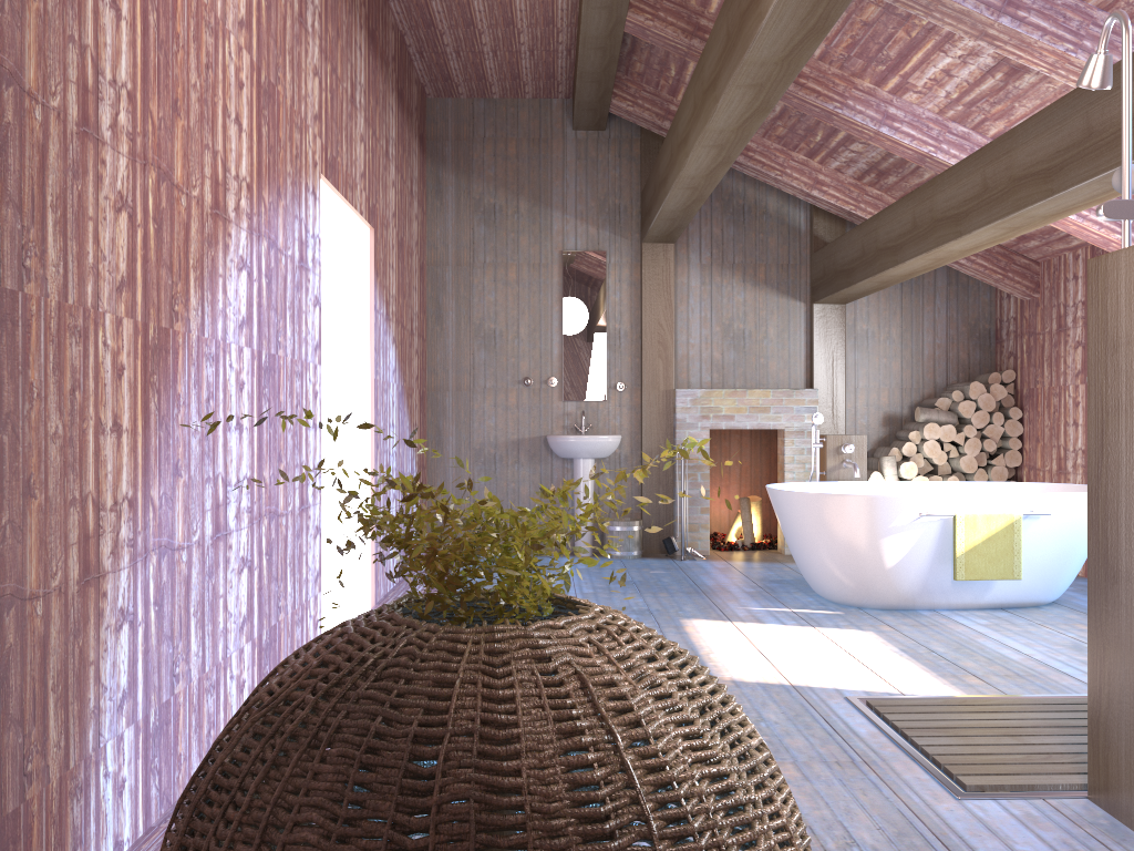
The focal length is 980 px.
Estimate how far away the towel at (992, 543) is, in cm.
518.0
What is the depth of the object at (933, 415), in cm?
755.7
